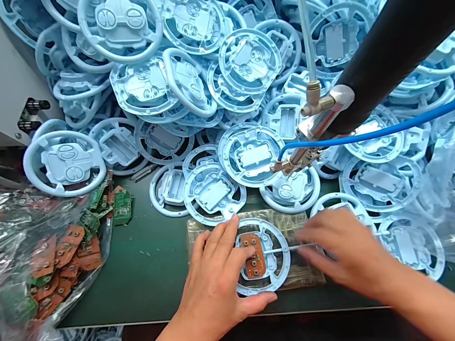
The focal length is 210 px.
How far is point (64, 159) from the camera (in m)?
0.327
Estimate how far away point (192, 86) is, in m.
0.295
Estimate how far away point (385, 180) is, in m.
0.340
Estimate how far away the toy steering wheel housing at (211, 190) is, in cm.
35.2
